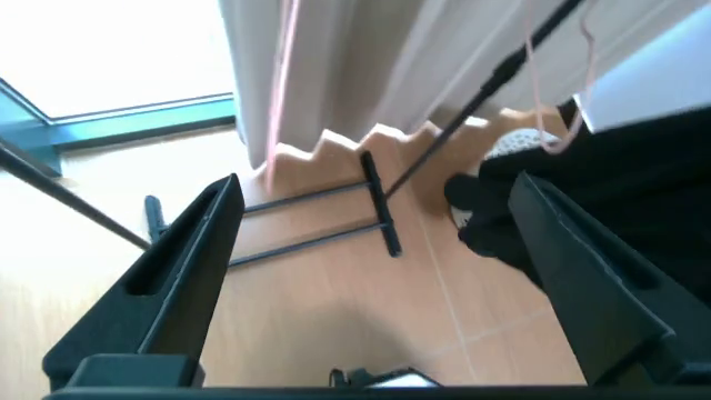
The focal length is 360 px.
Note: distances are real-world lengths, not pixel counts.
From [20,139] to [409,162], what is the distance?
120.8 centimetres

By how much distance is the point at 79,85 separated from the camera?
1023mm

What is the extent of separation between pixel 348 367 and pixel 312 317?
19.6 centimetres

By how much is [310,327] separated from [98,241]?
2.322 ft

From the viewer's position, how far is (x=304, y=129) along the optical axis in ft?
3.797

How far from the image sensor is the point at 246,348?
111.8 cm

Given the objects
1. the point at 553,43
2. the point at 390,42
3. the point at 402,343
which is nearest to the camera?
the point at 390,42

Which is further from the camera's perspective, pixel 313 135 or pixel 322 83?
pixel 313 135

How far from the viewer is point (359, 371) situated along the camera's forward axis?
44.16 inches

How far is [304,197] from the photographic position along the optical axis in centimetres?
128.7

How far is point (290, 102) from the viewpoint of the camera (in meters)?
1.008

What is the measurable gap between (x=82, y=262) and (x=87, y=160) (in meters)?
0.329

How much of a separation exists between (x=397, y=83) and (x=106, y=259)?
3.399ft

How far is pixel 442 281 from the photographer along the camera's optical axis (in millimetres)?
1329

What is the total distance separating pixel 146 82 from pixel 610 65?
1.615m

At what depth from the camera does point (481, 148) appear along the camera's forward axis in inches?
60.24

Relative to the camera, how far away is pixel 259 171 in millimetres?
1280

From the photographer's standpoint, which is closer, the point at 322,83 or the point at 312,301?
the point at 322,83

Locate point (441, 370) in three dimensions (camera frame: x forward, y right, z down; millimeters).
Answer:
(1234, 305, 584)

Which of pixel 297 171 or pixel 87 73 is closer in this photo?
pixel 87 73

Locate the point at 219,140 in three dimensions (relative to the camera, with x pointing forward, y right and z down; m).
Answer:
(1.274, -0.466, -0.208)

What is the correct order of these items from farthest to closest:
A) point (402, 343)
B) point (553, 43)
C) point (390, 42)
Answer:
point (402, 343) → point (553, 43) → point (390, 42)

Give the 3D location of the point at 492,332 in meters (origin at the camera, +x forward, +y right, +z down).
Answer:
(1.313, 0.511, 0.484)
